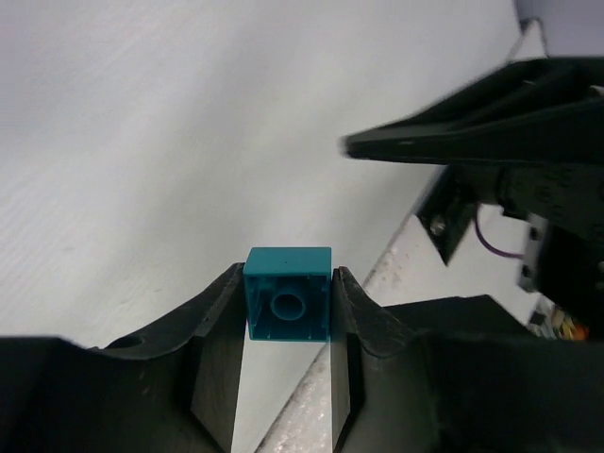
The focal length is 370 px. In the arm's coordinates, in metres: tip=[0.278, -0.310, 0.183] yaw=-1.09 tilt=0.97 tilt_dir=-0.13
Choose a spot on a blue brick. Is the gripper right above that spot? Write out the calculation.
Blue brick: at (288, 278)
Going straight down, the gripper lands at: (284, 274)
Gap right in the picture ≈ -0.009 m
Gap up in the picture ≈ 0.002 m
Picture right, in the arm's axes = (cos(yaw), sin(yaw)) = (cos(-1.09), sin(-1.09)) = (0.462, -0.887)
Picture up, in the arm's axes = (-sin(yaw), cos(yaw)) = (0.887, 0.462)
Move = gap right * picture right + gap up * picture up = -0.009 * (0.462, -0.887) + 0.002 * (0.887, 0.462) = (-0.002, 0.009) m
New position = tip + move = (0.278, -0.310) + (-0.002, 0.009) = (0.276, -0.301) m
Distance to move = sqrt((-0.002)^2 + 0.009^2) = 0.009 m
Lined up (within 0.02 m)? 0.009 < 0.02, so yes
